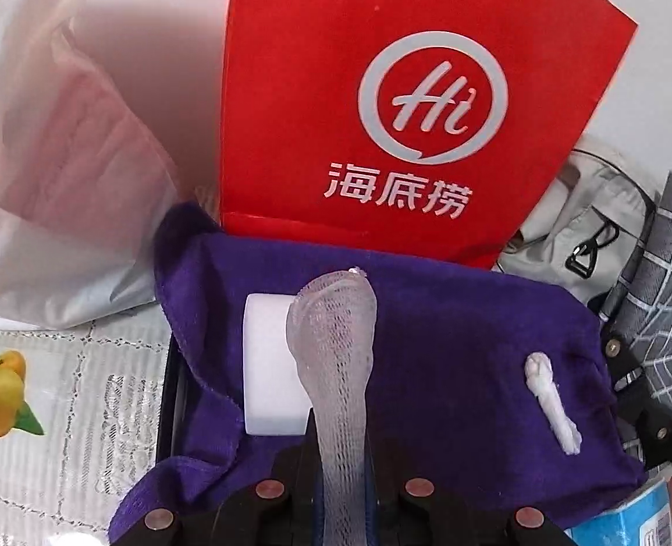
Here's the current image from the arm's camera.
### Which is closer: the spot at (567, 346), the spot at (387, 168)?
spot at (387, 168)

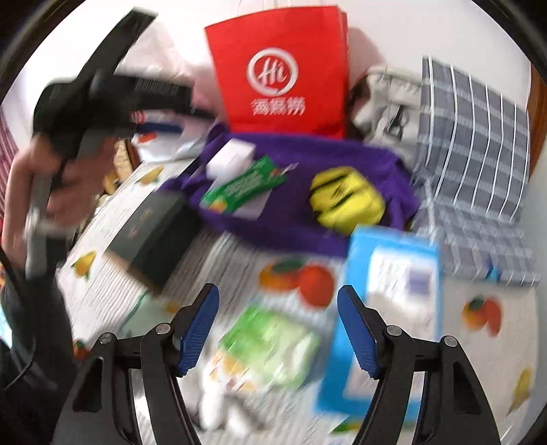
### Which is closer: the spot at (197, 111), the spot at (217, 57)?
spot at (197, 111)

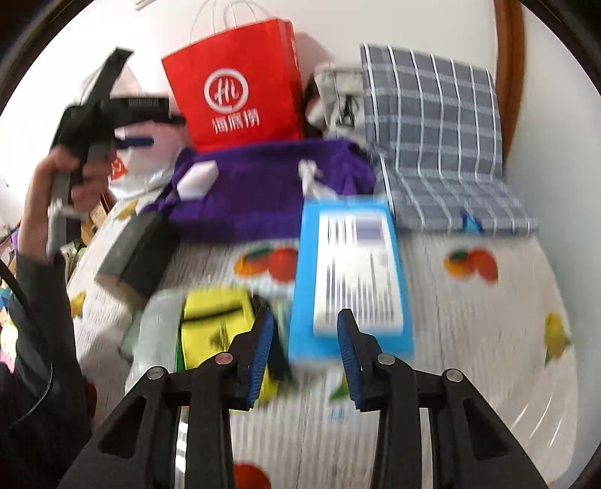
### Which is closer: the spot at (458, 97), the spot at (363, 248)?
spot at (363, 248)

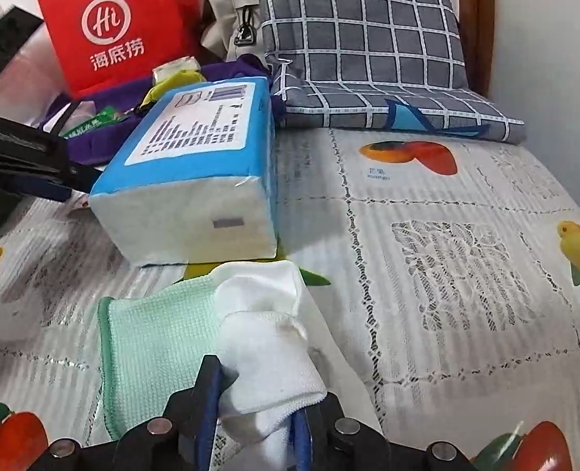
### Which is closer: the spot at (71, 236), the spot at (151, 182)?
spot at (151, 182)

